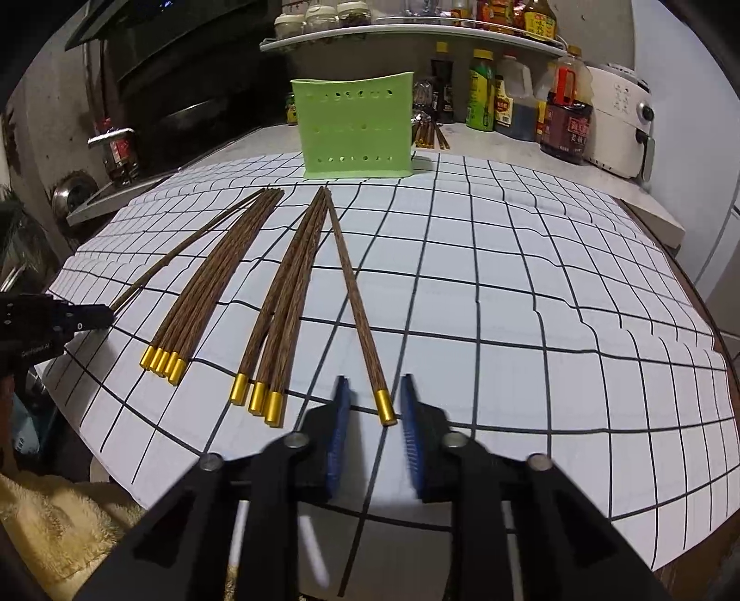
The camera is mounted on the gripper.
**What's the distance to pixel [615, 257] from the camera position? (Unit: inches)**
The camera is 8.1 in from pixel [615, 257].

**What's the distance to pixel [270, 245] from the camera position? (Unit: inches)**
The camera is 8.7 in from pixel [270, 245].

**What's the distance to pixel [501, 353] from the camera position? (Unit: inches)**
The camera is 5.5 in from pixel [501, 353].

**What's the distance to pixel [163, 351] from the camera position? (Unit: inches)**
The camera is 5.8 in from pixel [163, 351].

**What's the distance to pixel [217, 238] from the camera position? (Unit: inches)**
The camera is 9.5 in from pixel [217, 238].

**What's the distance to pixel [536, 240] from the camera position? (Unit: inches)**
The camera is 8.6 in from pixel [536, 240].

